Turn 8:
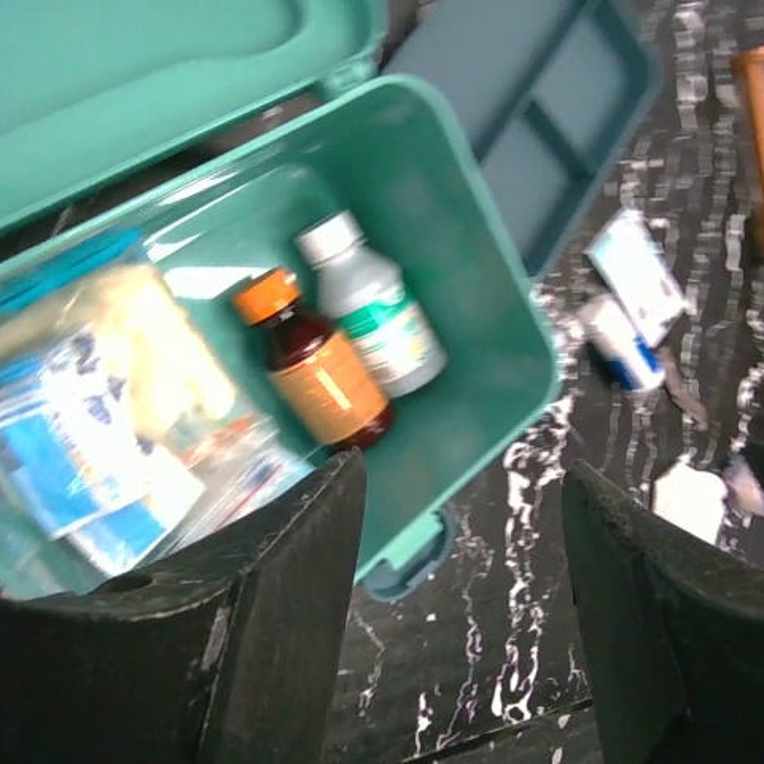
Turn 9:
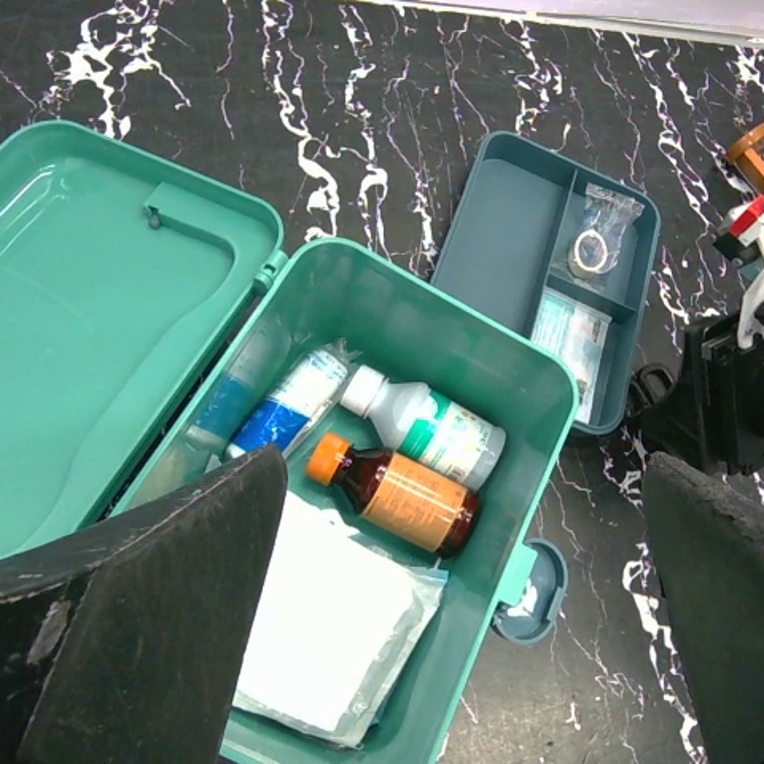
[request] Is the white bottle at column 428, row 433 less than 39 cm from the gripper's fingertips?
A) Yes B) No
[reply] A) Yes
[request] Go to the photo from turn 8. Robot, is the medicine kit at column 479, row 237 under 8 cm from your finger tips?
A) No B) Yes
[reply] A) No
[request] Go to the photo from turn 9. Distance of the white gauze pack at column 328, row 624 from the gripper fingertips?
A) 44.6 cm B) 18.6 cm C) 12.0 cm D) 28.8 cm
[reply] B) 18.6 cm
